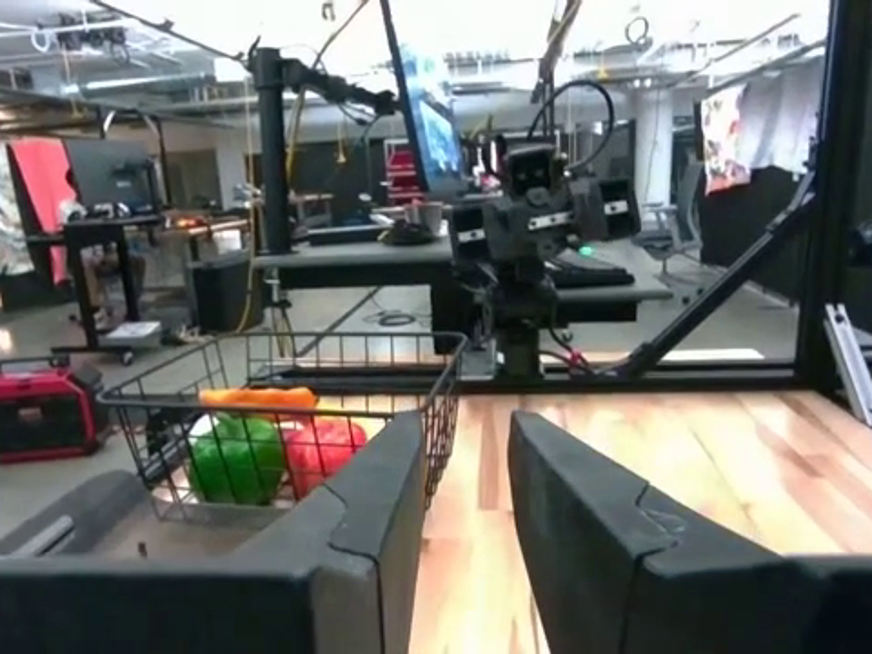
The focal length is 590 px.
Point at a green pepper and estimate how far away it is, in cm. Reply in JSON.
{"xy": [237, 453], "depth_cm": 50.0}
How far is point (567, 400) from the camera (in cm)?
68.8
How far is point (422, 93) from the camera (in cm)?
113.9
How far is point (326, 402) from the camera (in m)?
0.726
